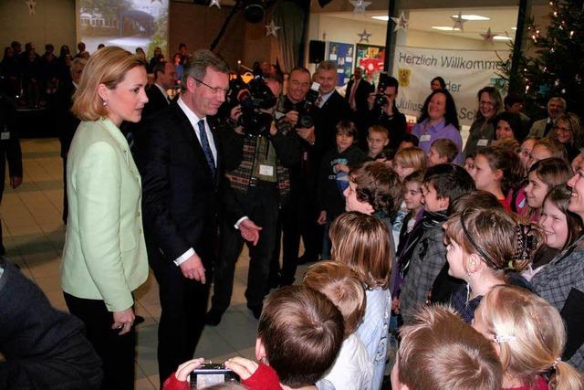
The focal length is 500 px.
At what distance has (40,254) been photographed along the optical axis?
446 cm

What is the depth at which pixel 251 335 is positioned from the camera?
3350mm

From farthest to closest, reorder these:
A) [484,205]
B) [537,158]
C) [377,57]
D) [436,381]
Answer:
1. [377,57]
2. [537,158]
3. [484,205]
4. [436,381]

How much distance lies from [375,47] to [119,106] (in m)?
12.9

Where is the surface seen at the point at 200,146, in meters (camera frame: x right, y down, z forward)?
(-0.43, -0.23, 2.34)

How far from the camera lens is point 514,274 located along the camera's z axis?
1.87 meters

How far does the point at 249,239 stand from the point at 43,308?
2.04 metres

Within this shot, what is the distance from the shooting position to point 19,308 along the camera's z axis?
0.93 m

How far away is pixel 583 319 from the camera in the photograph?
5.63 feet

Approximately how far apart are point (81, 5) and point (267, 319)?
15.2m

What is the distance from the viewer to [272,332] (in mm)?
1312

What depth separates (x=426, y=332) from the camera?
129 centimetres

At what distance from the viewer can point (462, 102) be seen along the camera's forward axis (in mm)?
7465

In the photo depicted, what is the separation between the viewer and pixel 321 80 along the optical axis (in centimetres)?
454

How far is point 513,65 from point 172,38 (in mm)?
10780

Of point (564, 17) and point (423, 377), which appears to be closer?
point (423, 377)

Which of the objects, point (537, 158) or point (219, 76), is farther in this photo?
point (537, 158)

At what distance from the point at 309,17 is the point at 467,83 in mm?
6251

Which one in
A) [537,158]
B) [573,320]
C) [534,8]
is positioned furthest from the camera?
[534,8]

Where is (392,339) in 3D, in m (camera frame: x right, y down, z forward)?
(0.68, 0.98, 3.40)

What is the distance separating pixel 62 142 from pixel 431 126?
11.8ft

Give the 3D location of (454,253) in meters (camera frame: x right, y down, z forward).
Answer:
(0.63, 0.22, 1.93)

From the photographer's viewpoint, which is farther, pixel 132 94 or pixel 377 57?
pixel 377 57
